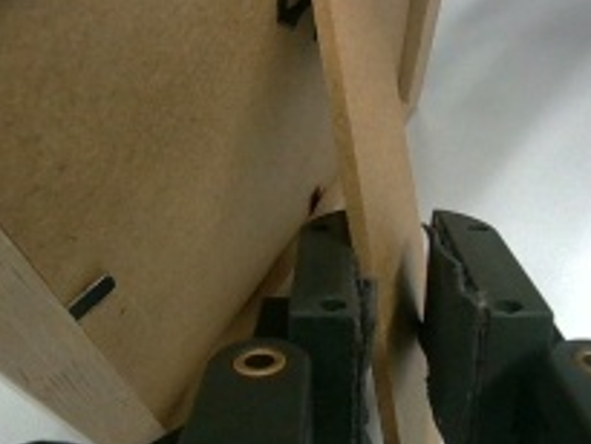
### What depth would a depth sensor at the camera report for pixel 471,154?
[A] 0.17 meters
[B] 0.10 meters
A

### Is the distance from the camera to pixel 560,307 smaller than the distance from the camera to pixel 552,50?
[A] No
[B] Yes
B

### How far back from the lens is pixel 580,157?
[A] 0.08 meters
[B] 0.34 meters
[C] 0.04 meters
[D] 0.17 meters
D

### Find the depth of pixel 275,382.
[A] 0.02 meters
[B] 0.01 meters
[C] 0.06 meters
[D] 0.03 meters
C

